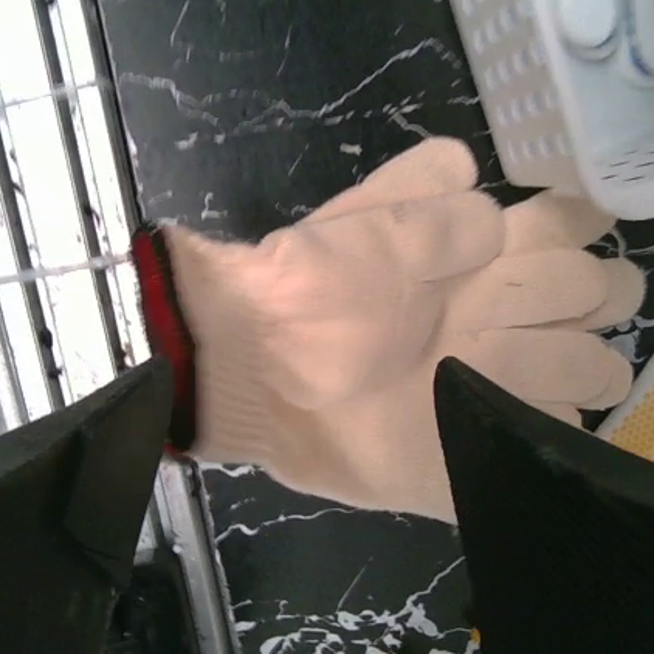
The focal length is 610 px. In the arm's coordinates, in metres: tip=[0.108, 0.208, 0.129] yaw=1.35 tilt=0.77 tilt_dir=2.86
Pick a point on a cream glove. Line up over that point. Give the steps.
Cream glove: at (321, 327)
Spot straight below the gripper: (294, 327)
Gap right in the image: about 0.009 m
Gap up in the image: about -0.001 m
Image right, in the arm's axes = (cos(yaw), sin(yaw)) = (cos(1.35), sin(1.35)) = (0.219, 0.976)
Image up, in the arm's axes = (-sin(yaw), cos(yaw)) = (-0.976, 0.219)
Move = gap right * image right + gap up * image up = 0.009 * (0.219, 0.976) + (-0.001) * (-0.976, 0.219) = (0.003, 0.009) m
Target = tip + move = (0.108, 0.208) + (0.003, 0.009) = (0.111, 0.217) m
Length of the move = sqrt(0.003^2 + 0.009^2) = 0.009 m
Lined up before the move (within 0.02 m)? 0.009 < 0.02, so yes
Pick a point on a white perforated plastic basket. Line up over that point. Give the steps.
White perforated plastic basket: at (569, 138)
Spot straight below the gripper: (294, 327)
Gap right in the image: about 0.079 m
Gap up in the image: about 0.062 m
Image right, in the arm's axes = (cos(yaw), sin(yaw)) = (cos(1.35), sin(1.35)) = (0.219, 0.976)
Image up, in the arm's axes = (-sin(yaw), cos(yaw)) = (-0.976, 0.219)
Move = gap right * image right + gap up * image up = 0.079 * (0.219, 0.976) + 0.062 * (-0.976, 0.219) = (-0.043, 0.091) m
Target = tip + move = (0.108, 0.208) + (-0.043, 0.091) = (0.065, 0.299) m
Length of the move = sqrt((-0.043)^2 + 0.091^2) = 0.101 m
Lined up before the move (within 0.02 m)? 0.101 >= 0.02, so no
